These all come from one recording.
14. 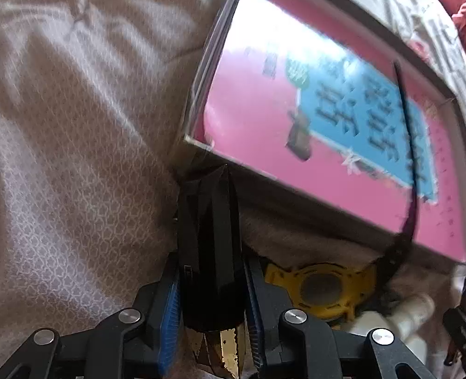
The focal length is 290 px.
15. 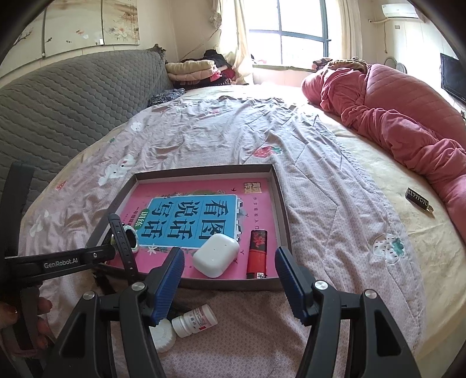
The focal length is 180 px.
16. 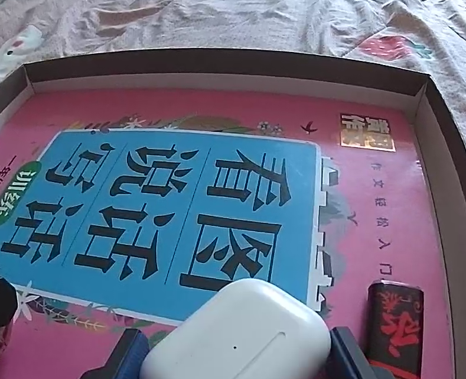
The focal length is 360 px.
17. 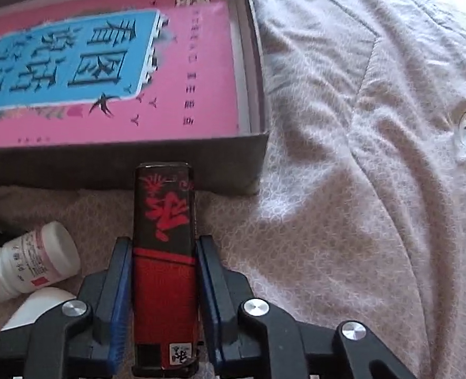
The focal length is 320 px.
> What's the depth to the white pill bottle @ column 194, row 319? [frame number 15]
Approximately 14.9 centimeters
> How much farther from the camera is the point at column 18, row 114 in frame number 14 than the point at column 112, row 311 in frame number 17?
3.2 centimeters
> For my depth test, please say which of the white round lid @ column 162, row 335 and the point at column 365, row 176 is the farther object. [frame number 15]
The point at column 365, row 176
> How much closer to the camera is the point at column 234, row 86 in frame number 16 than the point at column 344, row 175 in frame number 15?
11.8 centimeters
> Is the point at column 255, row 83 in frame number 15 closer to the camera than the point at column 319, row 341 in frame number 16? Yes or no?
No
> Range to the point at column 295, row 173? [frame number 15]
Approximately 37.1 centimeters
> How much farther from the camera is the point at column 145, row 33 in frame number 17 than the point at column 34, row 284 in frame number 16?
7.4 centimeters
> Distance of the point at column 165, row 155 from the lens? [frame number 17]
Approximately 12.8 centimeters
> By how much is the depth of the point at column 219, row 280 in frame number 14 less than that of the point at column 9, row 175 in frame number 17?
4.7 centimeters
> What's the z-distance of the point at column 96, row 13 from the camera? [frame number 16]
Approximately 39.6 centimeters
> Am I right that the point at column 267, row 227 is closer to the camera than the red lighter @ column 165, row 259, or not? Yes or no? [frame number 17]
No
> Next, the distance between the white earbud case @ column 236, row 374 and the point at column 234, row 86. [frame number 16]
Approximately 18.9 centimeters
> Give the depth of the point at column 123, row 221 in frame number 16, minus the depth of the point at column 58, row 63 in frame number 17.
-3.5 centimeters
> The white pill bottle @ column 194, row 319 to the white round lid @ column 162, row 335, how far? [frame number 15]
Approximately 4.5 centimeters
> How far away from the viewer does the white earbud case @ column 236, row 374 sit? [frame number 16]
Approximately 9.1 centimeters
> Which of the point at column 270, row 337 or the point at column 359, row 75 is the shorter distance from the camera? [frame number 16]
The point at column 270, row 337
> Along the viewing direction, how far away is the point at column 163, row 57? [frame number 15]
Approximately 142.3 centimeters
